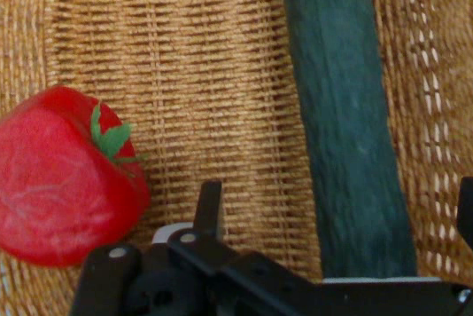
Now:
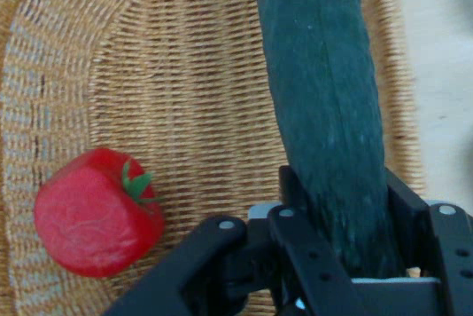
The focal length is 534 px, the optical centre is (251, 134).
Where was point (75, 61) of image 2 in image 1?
out of view
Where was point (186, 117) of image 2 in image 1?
[177, 52]
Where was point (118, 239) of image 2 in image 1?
[86, 212]
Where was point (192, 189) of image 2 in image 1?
[187, 147]
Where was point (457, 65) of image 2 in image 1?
out of view
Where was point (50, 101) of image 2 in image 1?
out of view
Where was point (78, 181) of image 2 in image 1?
[26, 129]
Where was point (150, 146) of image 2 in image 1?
[129, 90]
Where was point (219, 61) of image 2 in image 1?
out of view
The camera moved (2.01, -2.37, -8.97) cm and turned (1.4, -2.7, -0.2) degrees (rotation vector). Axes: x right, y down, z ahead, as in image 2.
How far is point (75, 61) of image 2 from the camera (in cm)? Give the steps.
Match in image 1: out of view, so can't triangulate
Estimated depth ~ 38.6 cm
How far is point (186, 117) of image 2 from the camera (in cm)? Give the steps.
Match in image 1: (177, 52)
Lens distortion: small
Without the rotation = (177, 52) rotated by (-1.4, 2.7, 0.2) degrees = (203, 66)
Parallax in y = 66 - 117 = -51 px
Pixels from centre = 66 - 134 = -68 px
Depth = (focal length * move down - pixels from centre * move ahead) / parallax = (534 * (-2.37) - (-68) * (-8.97)) / (-51) = (-1265.58 - 609.96) / (-51) = -1875.54 / (-51) = 36.8 cm
